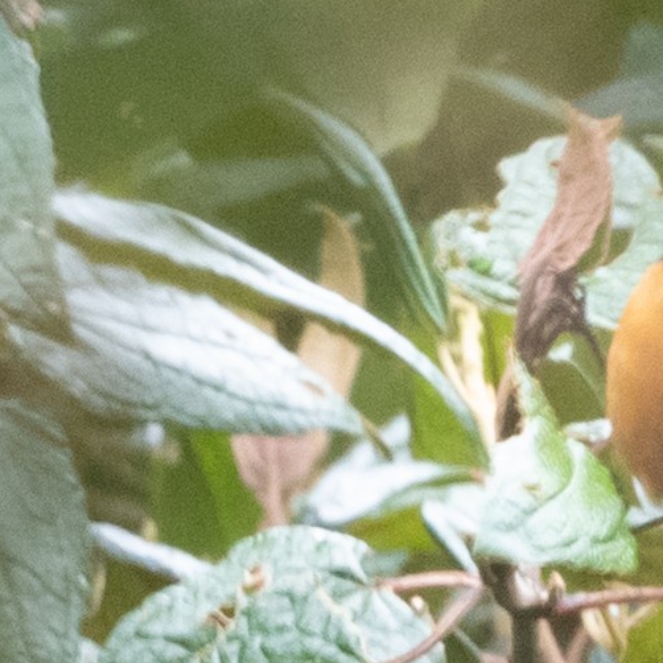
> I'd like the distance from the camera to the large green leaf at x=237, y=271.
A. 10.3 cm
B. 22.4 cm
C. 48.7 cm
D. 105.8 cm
C
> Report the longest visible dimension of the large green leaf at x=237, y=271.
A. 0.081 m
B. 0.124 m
B
